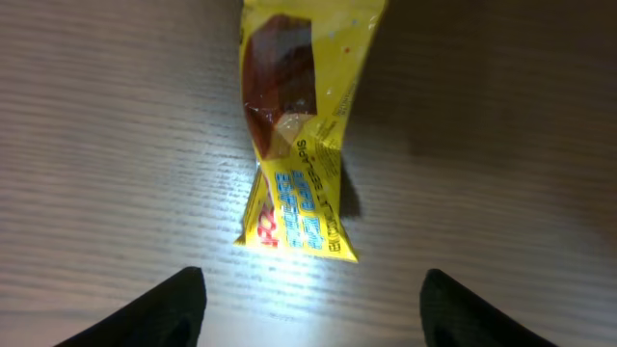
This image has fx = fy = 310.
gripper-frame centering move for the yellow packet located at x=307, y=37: left by 0.1 cm, up by 6.8 cm
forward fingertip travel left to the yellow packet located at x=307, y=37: 3.6 cm
